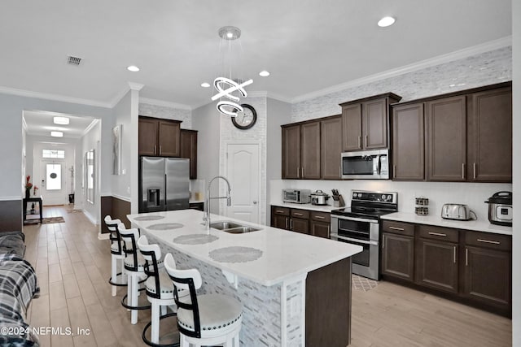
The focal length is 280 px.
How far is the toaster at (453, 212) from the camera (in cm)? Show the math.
Endpoints: (441, 210), (470, 212)
True size ≈ 35.1 cm
Apparent size = sqrt((470 - 441)^2 + (212 - 210)^2) = 29 px
Distance from the camera = focal length * true size / apparent size = 280 * 35.1 / 29 = 338.9 cm
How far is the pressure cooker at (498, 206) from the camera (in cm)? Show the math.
Endpoints: (500, 191), (500, 225)
True size ≈ 36.4 cm
Apparent size = 225 - 191 = 34 px
Distance from the camera = focal length * true size / apparent size = 280 * 36.4 / 34 = 299.8 cm
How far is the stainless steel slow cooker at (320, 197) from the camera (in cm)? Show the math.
Endpoints: (310, 197), (330, 197)
True size ≈ 34.6 cm
Apparent size = 330 - 310 = 20 px
Distance from the camera = focal length * true size / apparent size = 280 * 34.6 / 20 = 484.4 cm
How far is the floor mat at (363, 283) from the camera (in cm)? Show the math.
Endpoints: (352, 279), (377, 285)
True size ≈ 34.3 cm
Apparent size = sqrt((377 - 352)^2 + (285 - 279)^2) = 26 px
Distance from the camera = focal length * true size / apparent size = 280 * 34.3 / 26 = 369.4 cm
